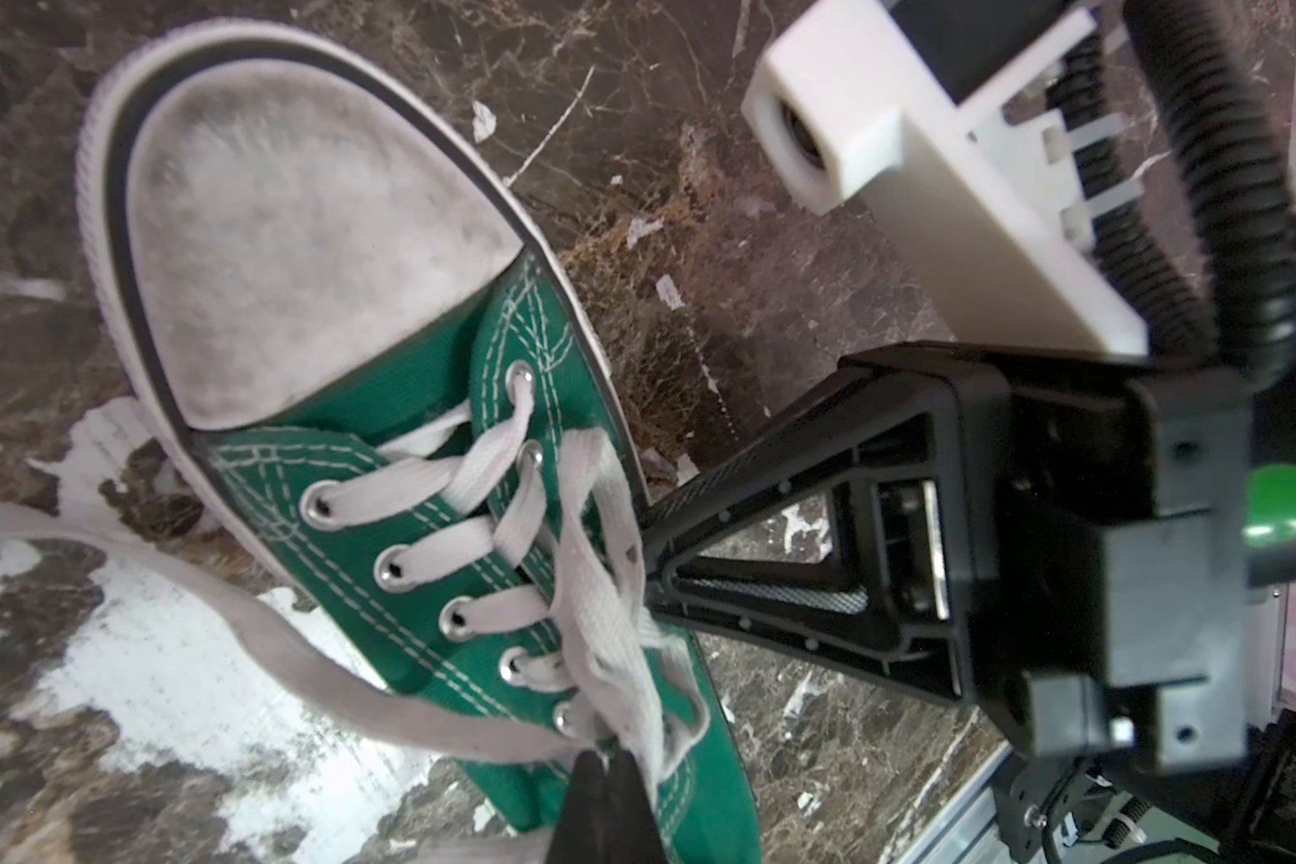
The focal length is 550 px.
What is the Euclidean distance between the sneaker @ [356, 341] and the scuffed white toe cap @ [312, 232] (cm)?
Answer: 2
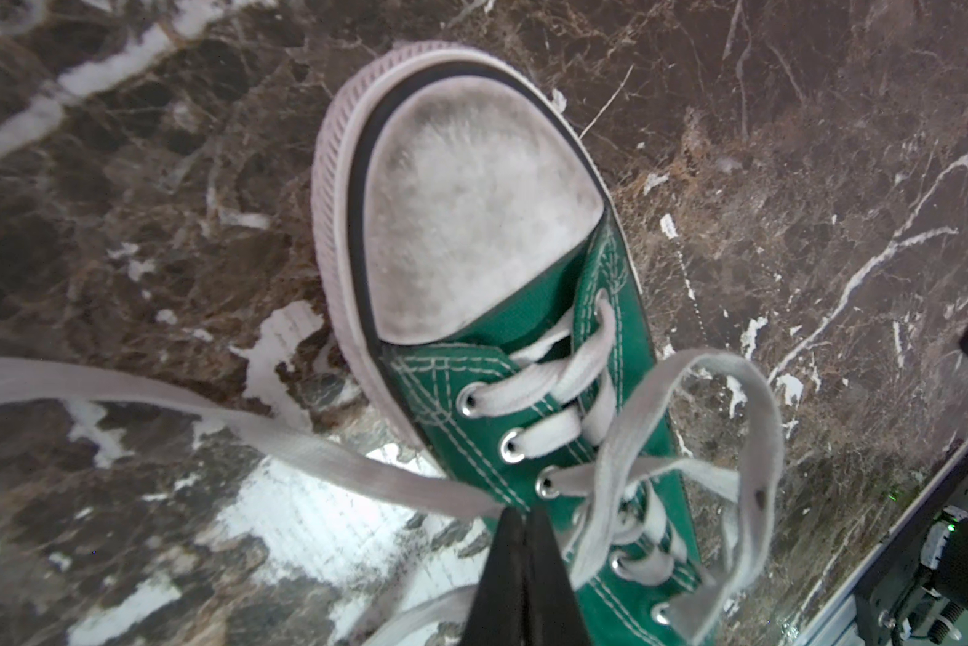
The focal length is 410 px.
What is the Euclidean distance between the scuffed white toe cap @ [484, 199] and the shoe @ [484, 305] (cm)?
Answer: 2
